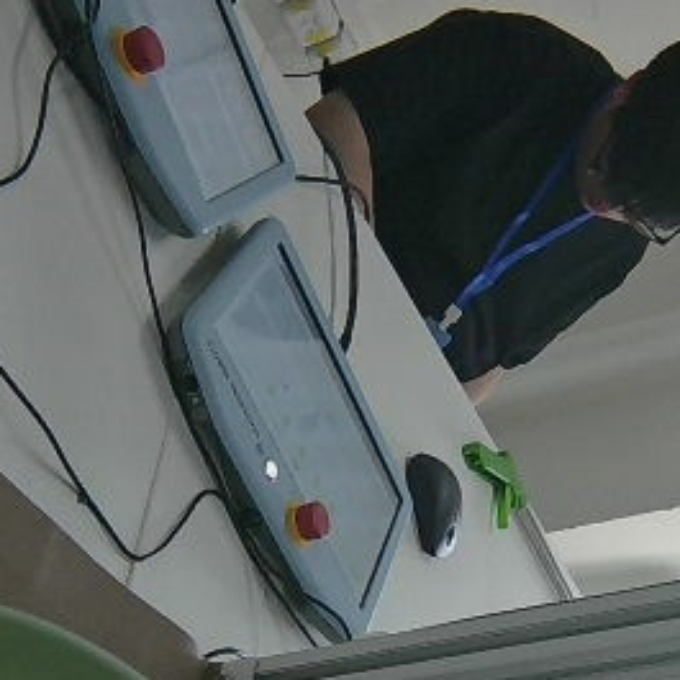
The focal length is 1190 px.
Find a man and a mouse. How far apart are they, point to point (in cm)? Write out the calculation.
Man: at (522, 173), depth ≈ 147.1 cm
Mouse: at (434, 488), depth ≈ 119.5 cm
Difference across the image ≈ 40.9 cm
Depth difference = 147.1 - 119.5 = 27.6 cm
Total distance = √(difference across the image² + depth difference²) = √(40.9² + 27.6²) = 49.3 cm
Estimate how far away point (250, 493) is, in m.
0.84
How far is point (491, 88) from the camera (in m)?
1.44
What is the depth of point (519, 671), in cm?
53.8
